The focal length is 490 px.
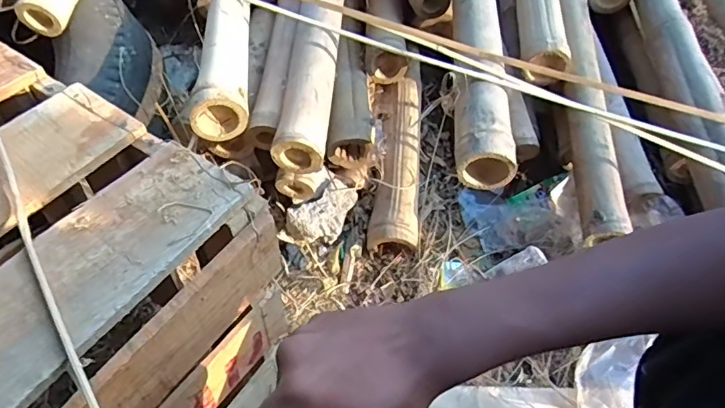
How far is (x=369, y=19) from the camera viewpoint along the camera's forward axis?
2.381ft

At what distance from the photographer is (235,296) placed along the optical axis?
39.1cm

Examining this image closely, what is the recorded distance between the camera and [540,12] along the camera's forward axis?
0.87 meters

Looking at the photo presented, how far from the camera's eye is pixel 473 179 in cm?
65.9

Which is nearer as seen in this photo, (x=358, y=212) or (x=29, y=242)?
(x=29, y=242)

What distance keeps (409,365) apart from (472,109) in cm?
45.7

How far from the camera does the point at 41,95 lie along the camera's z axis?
44.8 cm

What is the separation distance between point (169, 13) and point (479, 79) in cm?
69.7

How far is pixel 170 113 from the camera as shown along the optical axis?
0.77m

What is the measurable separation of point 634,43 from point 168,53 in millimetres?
939

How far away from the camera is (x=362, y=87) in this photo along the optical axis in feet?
2.77

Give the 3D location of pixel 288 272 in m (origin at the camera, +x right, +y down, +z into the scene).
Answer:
(-0.113, 0.106, 0.762)

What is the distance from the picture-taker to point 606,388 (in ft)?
2.22

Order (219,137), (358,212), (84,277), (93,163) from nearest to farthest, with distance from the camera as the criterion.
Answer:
(84,277), (93,163), (219,137), (358,212)

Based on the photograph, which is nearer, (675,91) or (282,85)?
(282,85)

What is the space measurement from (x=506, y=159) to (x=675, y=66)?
0.45m

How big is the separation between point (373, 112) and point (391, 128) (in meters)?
0.06

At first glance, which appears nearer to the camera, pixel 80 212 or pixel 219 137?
pixel 80 212

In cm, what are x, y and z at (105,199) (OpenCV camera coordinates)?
(-18.5, -0.3, 35.5)

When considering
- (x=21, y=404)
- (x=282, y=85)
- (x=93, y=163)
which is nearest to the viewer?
(x=21, y=404)

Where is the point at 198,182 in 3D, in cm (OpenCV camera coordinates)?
(-12.3, -1.6, 37.0)

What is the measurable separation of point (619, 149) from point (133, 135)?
26.89 inches

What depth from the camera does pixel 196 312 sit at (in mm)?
353
